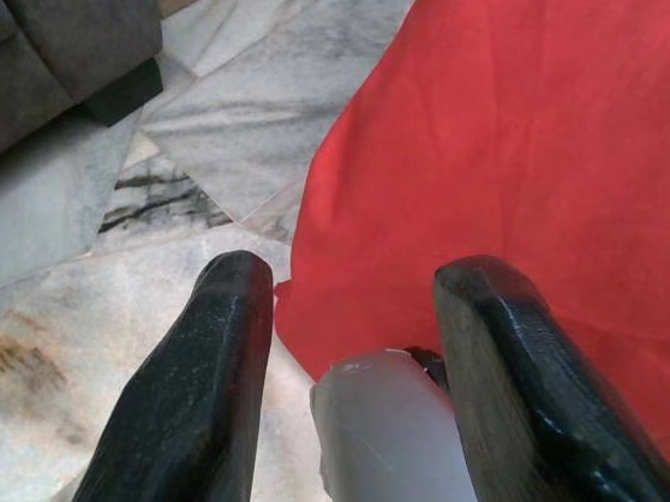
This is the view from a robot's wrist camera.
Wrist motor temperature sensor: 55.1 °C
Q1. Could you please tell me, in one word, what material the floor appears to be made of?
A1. Marble

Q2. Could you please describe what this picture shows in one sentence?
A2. Two dark gripper fingers with a grey part between them are seen over a large piece of red fabric and a stone-tiled floor, with a dark grey piece of furniture in the upper left corner.

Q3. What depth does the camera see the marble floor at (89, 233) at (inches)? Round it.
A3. Estimated at 28 inches.

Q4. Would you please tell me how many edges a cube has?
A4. Twelve edges

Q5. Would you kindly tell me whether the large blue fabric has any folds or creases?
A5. The large fabric is actually red, not blue, and it has some faint creases.

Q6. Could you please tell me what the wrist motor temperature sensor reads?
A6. 55.1 °C

